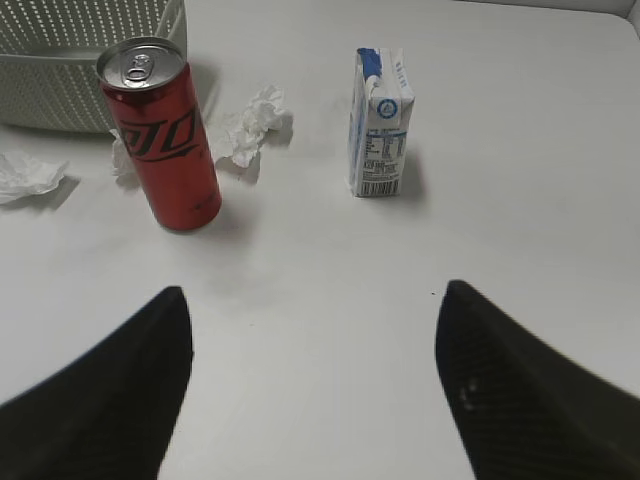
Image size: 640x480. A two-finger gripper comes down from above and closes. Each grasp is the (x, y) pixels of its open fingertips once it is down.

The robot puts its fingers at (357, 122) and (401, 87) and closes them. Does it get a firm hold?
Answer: No

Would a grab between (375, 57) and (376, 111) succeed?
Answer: No

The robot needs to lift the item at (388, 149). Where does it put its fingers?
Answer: [[344, 105], [416, 103]]

